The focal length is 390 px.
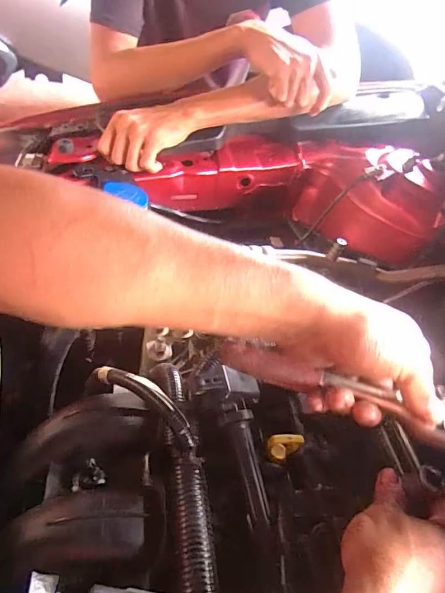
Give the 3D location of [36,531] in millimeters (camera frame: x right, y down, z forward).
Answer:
(-151, 189, 295)

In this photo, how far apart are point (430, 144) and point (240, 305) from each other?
558 millimetres

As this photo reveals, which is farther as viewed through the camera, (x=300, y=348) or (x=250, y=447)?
(x=250, y=447)

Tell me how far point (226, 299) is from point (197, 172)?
403 millimetres

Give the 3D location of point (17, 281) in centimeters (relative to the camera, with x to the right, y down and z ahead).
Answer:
(-11.8, -0.9, 21.2)

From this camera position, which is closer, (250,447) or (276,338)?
(276,338)

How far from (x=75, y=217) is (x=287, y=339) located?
16.4 cm

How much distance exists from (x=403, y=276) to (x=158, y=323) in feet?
1.32

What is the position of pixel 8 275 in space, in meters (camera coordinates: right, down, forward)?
(-0.123, -0.012, 0.211)

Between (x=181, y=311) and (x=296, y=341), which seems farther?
(x=296, y=341)

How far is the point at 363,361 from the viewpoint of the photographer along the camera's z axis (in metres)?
0.26

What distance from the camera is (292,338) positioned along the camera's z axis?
0.910 feet

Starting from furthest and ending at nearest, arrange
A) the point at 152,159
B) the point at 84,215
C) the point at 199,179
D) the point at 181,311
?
the point at 199,179
the point at 152,159
the point at 181,311
the point at 84,215

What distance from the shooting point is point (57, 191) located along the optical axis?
0.22 meters

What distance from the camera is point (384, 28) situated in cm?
95.5

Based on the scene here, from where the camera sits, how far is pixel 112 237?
22.2 cm

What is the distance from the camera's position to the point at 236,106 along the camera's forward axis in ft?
1.89

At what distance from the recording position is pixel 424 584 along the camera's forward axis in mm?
238

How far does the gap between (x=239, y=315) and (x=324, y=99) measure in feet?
1.50

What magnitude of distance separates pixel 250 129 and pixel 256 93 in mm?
91

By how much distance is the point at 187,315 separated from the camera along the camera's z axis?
0.828ft

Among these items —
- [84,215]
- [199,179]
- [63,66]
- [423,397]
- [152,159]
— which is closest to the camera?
[84,215]

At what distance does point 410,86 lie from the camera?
737 mm
